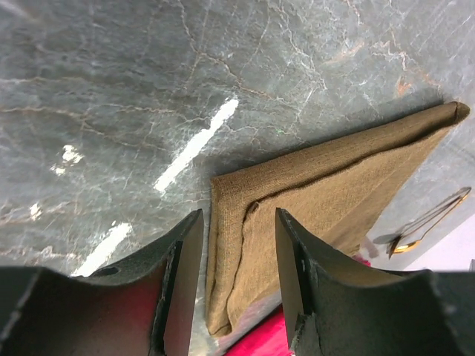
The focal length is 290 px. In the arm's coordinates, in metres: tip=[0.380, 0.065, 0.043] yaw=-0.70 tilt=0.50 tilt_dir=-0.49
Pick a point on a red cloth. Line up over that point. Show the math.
Red cloth: at (268, 339)
Spot straight below the gripper: (215, 182)
Error right in the picture ≈ 0.059 m
Error up in the picture ≈ -0.365 m
Picture right, in the arm's axes = (cos(yaw), sin(yaw)) = (cos(-0.70), sin(-0.70)) = (0.765, -0.644)
Picture up, in the arm's axes = (-sin(yaw), cos(yaw)) = (0.644, 0.765)
Move = error right × picture right + error up × picture up = 0.059 × (0.765, -0.644) + (-0.365) × (0.644, 0.765) = (-0.190, -0.317) m
Target = tip + move = (0.380, 0.065) + (-0.190, -0.317) = (0.190, -0.252) m
Length of the move = √((-0.190)² + (-0.317)²) = 0.370 m
Lined up before the move (within 0.02 m)? 0.370 ≥ 0.02, so no
